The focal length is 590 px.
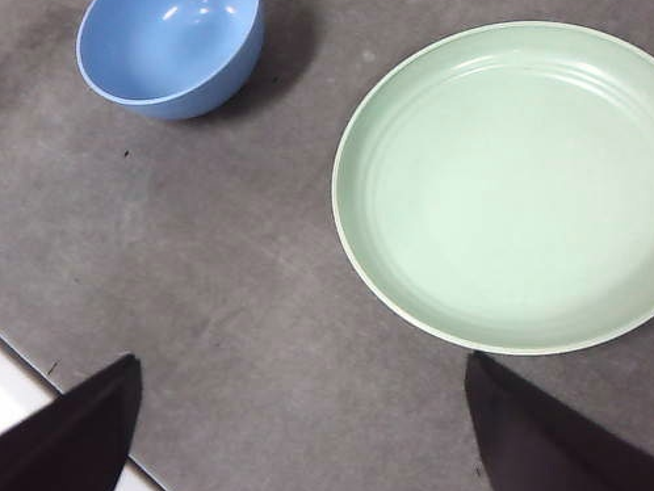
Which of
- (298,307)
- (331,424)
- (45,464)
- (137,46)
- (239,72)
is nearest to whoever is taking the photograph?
(45,464)

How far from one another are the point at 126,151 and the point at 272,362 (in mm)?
199

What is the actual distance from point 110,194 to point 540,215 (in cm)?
28.7

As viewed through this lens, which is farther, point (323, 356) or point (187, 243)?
point (187, 243)

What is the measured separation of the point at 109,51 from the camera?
1.360 ft

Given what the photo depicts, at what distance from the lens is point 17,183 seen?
44.3cm

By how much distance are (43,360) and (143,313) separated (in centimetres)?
7.4

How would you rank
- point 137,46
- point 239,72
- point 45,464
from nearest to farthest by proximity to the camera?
point 45,464
point 239,72
point 137,46

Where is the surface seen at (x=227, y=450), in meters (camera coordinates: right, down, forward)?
(-0.056, 0.116, 0.335)

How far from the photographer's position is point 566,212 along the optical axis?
0.331 meters

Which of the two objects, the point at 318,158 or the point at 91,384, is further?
the point at 318,158

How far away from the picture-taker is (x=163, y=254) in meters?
0.390

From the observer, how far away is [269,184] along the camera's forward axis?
15.38 inches

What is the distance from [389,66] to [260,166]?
0.362 ft

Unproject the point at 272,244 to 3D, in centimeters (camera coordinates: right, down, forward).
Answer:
(-3.5, 0.0, 37.4)

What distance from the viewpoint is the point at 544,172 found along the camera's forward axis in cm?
34.2

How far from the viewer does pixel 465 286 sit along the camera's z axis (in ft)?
1.084

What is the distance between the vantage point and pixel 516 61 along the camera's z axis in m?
0.366

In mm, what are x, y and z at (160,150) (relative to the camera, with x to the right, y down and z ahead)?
(-120, -69, 423)

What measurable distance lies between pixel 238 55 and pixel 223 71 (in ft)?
0.045

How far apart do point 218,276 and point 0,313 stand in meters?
0.161

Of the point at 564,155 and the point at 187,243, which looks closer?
the point at 564,155

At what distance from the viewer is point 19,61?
492 mm
